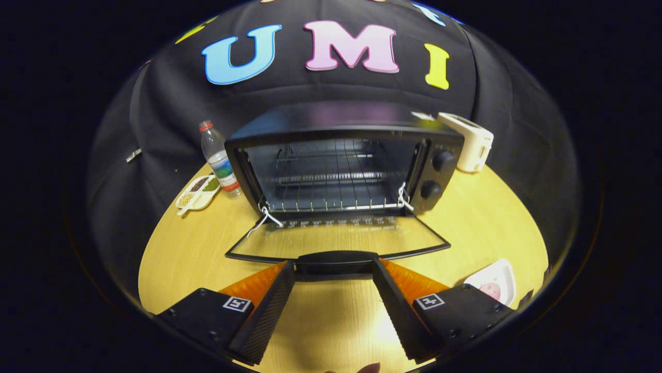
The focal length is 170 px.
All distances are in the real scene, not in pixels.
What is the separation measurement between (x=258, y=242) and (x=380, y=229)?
227 millimetres

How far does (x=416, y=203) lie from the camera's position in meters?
0.276

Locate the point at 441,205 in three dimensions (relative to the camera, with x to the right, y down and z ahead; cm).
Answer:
(25.3, 4.6, 34.0)

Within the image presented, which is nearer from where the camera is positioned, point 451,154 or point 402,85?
point 451,154

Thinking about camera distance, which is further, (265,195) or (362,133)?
(265,195)

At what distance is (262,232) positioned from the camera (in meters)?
0.289

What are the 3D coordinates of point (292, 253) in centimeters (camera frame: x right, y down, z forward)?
(-7.2, 12.1, 25.1)

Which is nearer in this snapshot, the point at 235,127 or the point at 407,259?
the point at 407,259

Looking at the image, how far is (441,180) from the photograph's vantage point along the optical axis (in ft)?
0.780

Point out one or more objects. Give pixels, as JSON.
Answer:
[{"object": "stiff oven", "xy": [341, 171]}, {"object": "desk", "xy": [181, 259]}]

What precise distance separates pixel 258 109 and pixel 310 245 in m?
0.625

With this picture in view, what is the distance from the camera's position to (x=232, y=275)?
200 millimetres

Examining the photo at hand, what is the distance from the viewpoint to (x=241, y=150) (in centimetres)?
19.1

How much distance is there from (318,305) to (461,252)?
267mm

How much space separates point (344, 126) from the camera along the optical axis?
178 mm

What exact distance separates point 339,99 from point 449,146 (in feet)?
1.779

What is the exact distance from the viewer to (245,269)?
0.214 m

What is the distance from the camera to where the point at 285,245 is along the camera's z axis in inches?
10.45
